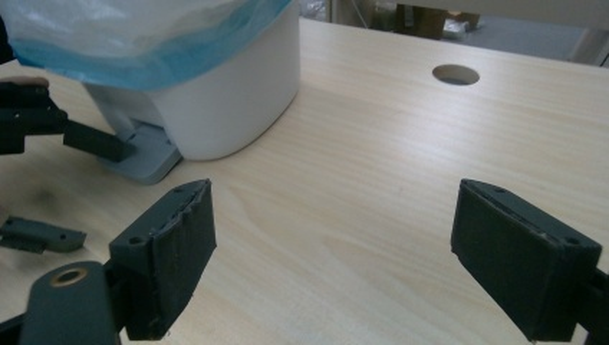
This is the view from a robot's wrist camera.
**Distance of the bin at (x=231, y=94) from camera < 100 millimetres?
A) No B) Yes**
A

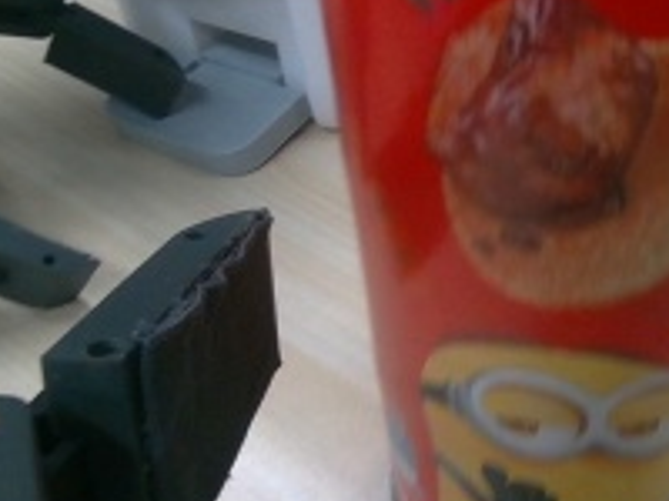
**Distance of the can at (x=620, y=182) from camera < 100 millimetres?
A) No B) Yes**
B

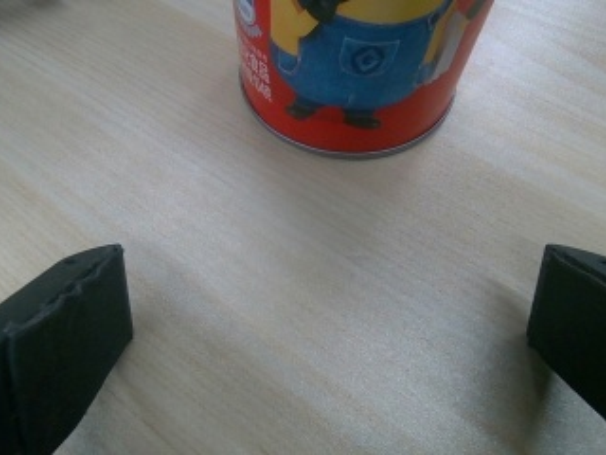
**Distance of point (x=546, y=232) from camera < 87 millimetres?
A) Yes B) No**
B

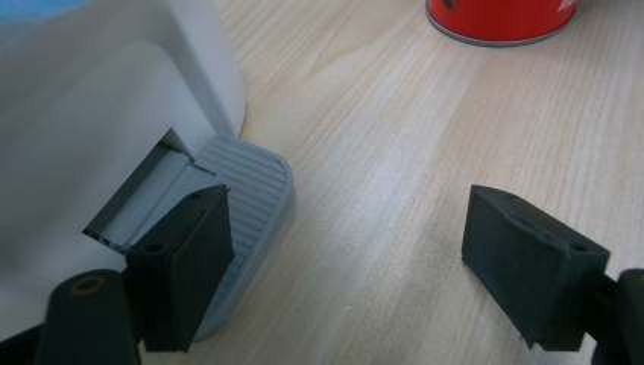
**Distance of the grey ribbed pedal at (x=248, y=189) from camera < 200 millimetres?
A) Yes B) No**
A

